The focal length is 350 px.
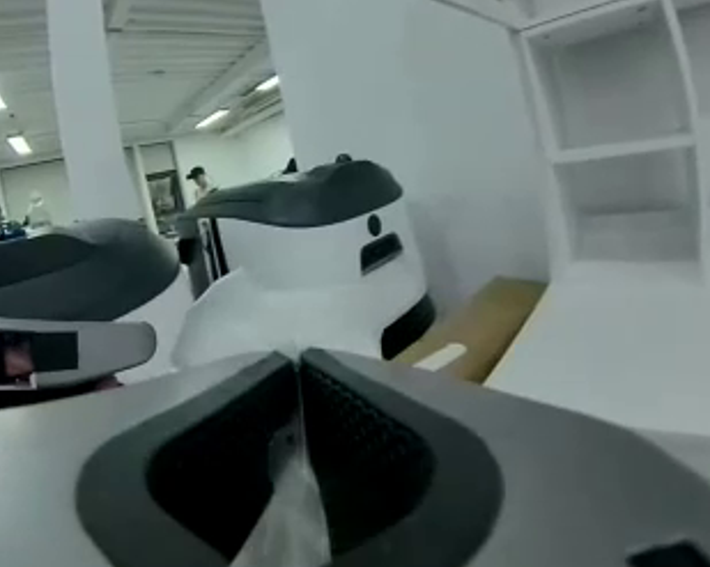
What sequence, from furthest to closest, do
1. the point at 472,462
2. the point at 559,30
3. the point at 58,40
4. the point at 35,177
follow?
the point at 35,177 → the point at 58,40 → the point at 559,30 → the point at 472,462

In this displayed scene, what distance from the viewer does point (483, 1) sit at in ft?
1.417

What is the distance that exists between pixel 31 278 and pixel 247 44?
395.5 centimetres

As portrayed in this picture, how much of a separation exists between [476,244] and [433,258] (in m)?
0.187

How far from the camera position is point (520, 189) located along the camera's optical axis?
0.950 metres

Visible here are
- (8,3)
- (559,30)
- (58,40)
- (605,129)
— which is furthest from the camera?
(8,3)

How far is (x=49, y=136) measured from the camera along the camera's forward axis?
322.3cm

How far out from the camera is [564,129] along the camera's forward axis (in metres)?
0.729

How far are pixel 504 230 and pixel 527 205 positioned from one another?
110 mm

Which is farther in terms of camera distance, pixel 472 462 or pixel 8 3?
pixel 8 3

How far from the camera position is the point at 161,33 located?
7.703ft

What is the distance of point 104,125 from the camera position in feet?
3.298

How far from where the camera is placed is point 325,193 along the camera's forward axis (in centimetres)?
78.1

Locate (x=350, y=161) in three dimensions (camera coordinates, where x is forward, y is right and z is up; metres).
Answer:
(0.840, -0.007, 0.304)

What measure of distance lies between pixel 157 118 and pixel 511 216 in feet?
15.744

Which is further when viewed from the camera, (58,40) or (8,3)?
(8,3)

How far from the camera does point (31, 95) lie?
2.311 meters

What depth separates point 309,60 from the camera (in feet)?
4.204

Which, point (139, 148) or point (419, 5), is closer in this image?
point (419, 5)

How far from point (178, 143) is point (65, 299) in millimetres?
4513

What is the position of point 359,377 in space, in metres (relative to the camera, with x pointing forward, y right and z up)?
(0.097, 0.001, -0.026)

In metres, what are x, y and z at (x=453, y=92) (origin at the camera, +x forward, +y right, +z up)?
(0.946, 0.320, 0.561)

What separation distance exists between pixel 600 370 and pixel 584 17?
575 millimetres
